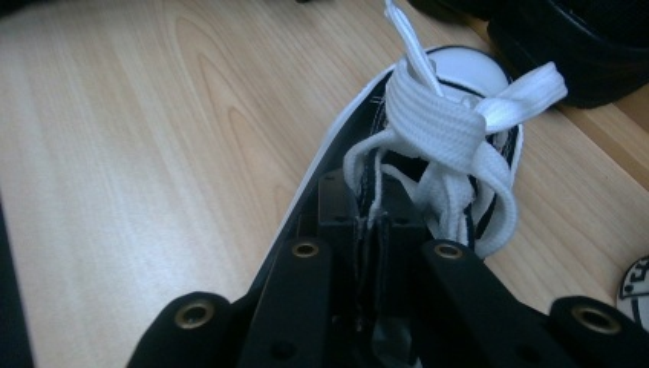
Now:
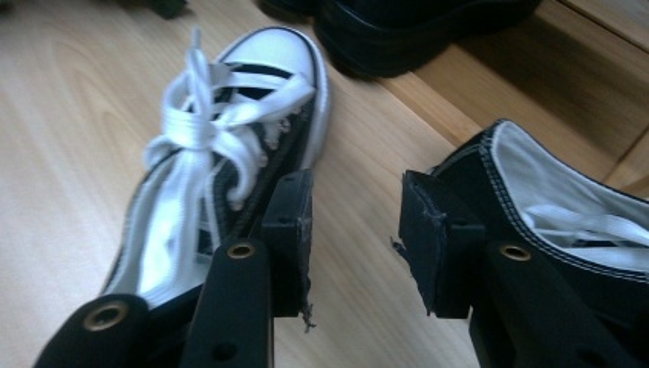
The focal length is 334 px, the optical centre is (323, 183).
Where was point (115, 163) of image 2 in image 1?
[241, 173]
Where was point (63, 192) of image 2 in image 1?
[181, 202]
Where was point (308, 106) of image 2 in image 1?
[511, 141]
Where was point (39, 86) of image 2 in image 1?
[158, 67]
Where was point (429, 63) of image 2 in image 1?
[630, 95]
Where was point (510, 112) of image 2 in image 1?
out of view
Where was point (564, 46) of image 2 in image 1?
out of view
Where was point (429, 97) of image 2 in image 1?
[638, 140]
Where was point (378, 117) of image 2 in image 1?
[563, 157]
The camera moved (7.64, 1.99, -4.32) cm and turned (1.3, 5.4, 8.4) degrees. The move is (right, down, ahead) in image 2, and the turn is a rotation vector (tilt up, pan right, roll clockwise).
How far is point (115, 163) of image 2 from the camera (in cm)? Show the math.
In image 1: (241, 173)
Lens distortion: small
Without the rotation = (241, 173) rotated by (-1.3, -5.4, -8.4) degrees = (207, 195)
Parallax in x = 207 − 115 = 92 px
Pixels from centre = 207 − 323 = -116 px
Depth = (focal length × move right − pixels from centre × move ahead) / parallax = (334 × 7.64 − (-116) × (-4.32)) / 92 = (2551.76 − 501.12) / 92 = 2050.64 / 92 = 22.3 cm
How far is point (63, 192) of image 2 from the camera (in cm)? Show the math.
In image 1: (181, 202)
Lens distortion: small
Without the rotation = (181, 202) rotated by (-1.3, -5.4, -8.4) degrees = (147, 235)
Parallax in x = 147 − 63 = 84 px
Pixels from centre = 147 − 323 = -176 px
Depth = (focal length × move right − pixels from centre × move ahead) / parallax = (334 × 7.64 − (-176) × (-4.32)) / 84 = (2551.76 − 760.32) / 84 = 1791.44 / 84 = 21.3 cm
